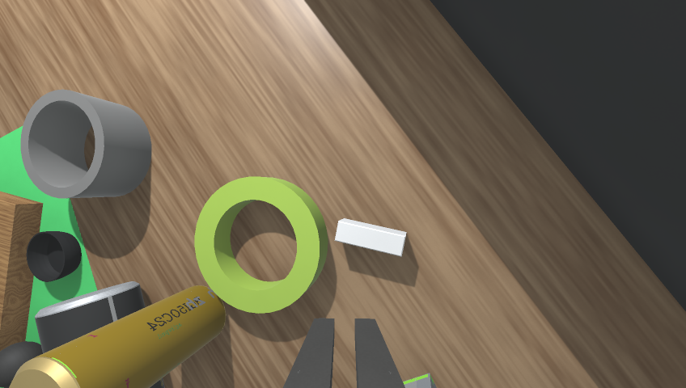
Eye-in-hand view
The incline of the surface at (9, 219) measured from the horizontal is 2°.
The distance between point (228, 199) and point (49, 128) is 193 mm.
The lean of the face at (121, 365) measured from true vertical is 0°.
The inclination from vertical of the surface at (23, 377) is 89°.
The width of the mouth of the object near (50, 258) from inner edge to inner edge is 49 mm.
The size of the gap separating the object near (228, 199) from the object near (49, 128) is 87 mm.
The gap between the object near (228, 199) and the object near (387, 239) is 12 mm.
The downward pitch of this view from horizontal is 77°.
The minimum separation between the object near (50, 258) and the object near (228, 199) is 156 mm.
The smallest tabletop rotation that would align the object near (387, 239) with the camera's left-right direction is 11°.
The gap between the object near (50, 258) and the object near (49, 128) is 54 mm.
